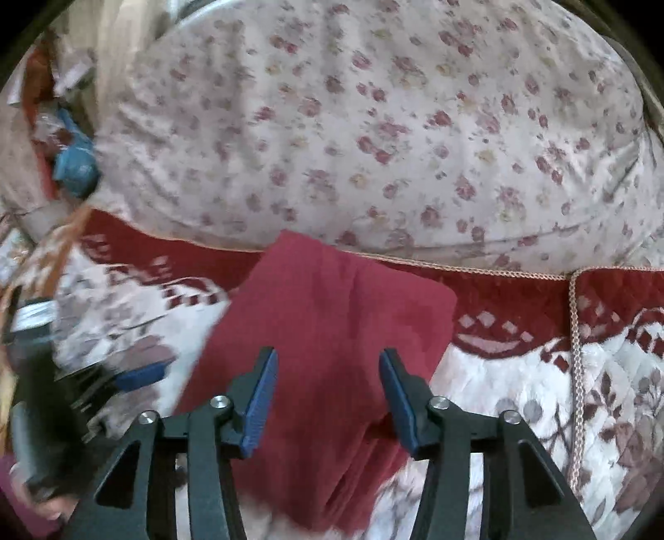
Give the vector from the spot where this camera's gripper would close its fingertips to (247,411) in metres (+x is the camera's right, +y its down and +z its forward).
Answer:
(-0.027, 0.004, -0.056)

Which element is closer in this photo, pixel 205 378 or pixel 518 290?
pixel 205 378

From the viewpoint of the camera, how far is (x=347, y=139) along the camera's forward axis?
30.3 centimetres

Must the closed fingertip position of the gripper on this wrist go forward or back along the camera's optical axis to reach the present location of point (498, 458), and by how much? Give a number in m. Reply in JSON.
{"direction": "back", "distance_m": 0.078}

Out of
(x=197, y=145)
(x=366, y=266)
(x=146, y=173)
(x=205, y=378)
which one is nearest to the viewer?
(x=205, y=378)

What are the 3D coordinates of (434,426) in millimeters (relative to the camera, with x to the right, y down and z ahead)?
(34, 45, 68)

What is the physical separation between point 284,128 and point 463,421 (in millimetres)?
388

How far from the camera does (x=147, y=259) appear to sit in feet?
1.44

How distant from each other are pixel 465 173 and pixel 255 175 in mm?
301

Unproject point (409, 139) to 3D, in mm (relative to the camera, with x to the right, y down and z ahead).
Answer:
(107, -193, 283)

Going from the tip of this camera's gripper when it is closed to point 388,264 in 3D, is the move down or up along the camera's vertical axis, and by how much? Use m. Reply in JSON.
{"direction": "up", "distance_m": 0.066}

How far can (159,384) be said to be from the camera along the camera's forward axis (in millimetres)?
225

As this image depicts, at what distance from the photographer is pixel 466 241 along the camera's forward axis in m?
0.29

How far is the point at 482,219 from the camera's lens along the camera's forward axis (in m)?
0.28

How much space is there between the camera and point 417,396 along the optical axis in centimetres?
8.2

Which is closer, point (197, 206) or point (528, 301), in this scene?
point (528, 301)

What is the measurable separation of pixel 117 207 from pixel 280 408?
69.3 centimetres

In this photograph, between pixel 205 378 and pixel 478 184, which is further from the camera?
pixel 478 184

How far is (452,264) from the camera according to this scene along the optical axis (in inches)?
12.49

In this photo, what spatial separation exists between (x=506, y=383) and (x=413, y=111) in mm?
345

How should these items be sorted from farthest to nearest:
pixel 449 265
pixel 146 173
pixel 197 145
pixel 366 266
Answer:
pixel 146 173, pixel 197 145, pixel 449 265, pixel 366 266

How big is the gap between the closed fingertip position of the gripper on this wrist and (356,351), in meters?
0.05

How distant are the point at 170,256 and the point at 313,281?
1.132 ft

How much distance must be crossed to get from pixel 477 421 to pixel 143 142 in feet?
2.44

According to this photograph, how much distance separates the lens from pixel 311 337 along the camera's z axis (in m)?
0.19

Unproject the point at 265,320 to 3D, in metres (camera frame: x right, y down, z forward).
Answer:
(-0.051, 0.028, 0.205)

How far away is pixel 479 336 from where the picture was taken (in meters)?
0.24
